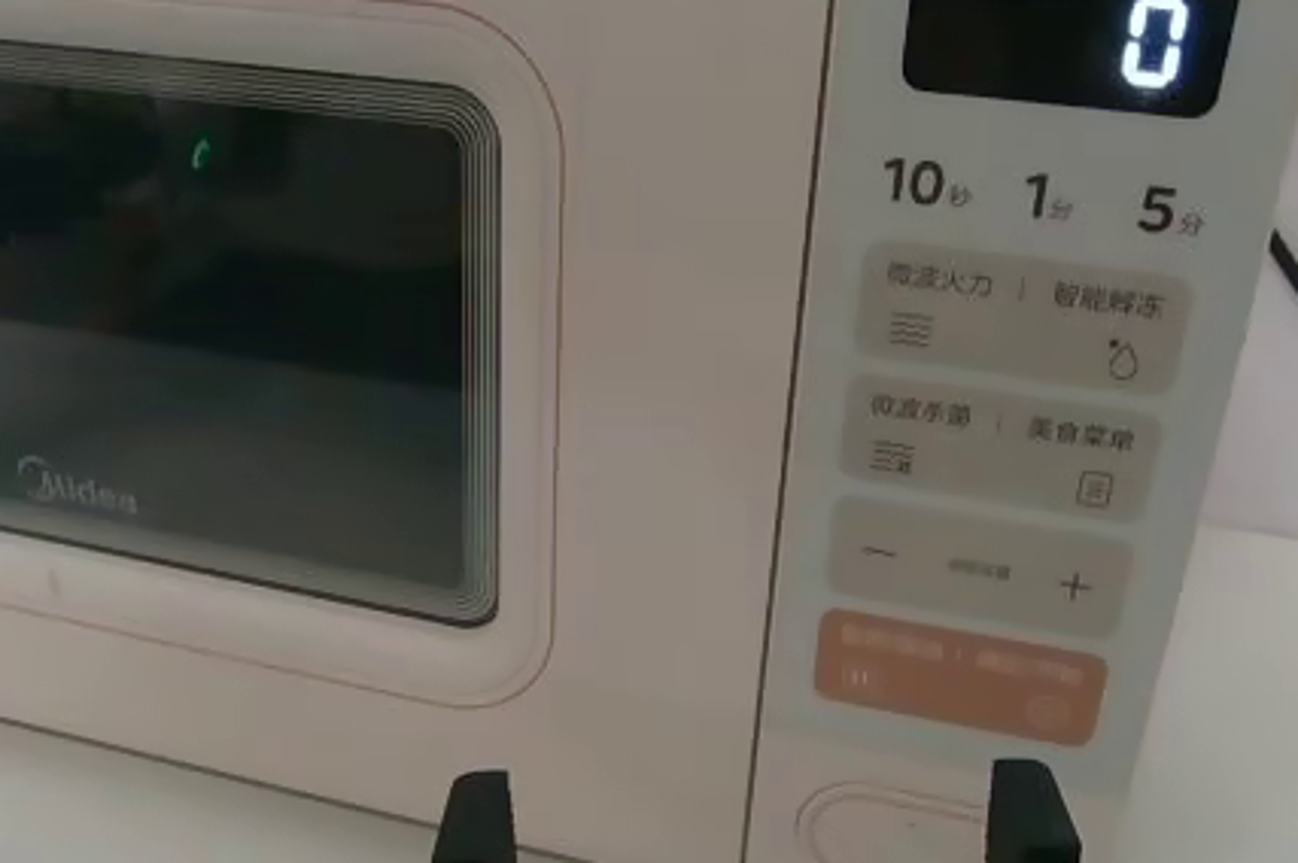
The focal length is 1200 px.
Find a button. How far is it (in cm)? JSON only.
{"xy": [1004, 572], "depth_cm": 23.4}
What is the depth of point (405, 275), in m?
0.248
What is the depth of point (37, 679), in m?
0.321
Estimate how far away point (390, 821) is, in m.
0.317
